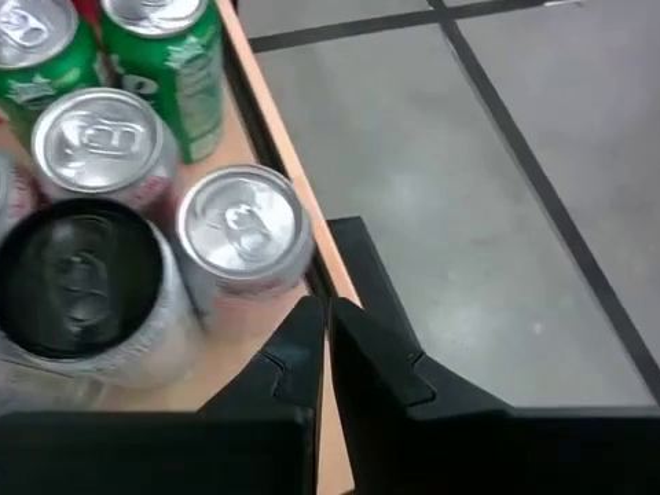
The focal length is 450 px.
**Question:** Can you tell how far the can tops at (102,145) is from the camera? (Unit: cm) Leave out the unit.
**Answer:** 18.7

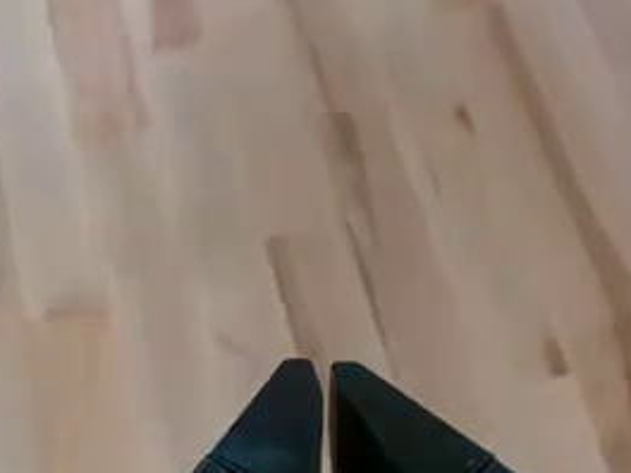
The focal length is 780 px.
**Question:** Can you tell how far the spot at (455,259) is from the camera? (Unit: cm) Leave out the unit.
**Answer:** 41.7

